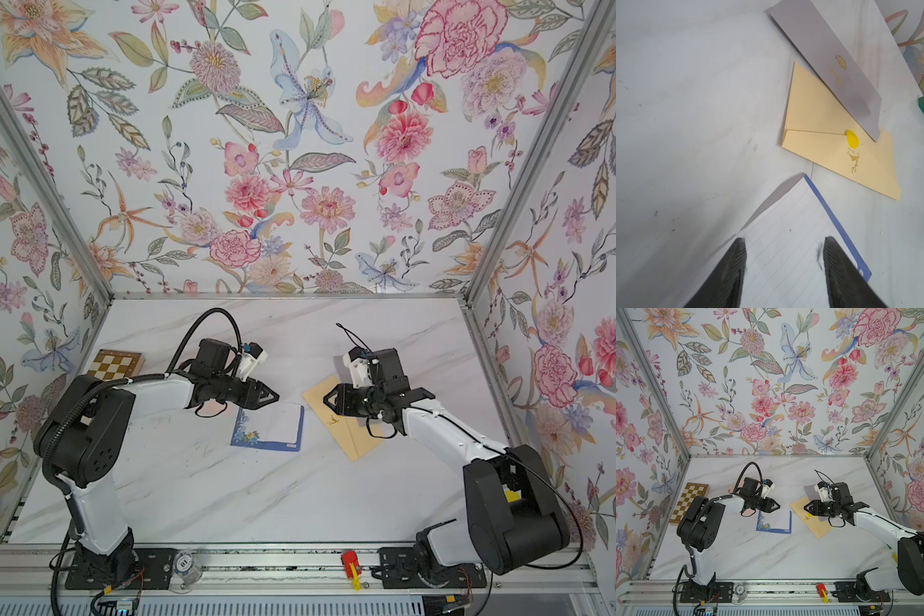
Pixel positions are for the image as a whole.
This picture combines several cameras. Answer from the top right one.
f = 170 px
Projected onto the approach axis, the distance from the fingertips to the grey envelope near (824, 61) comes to 20.9 cm.
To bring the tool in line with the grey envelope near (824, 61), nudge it right.
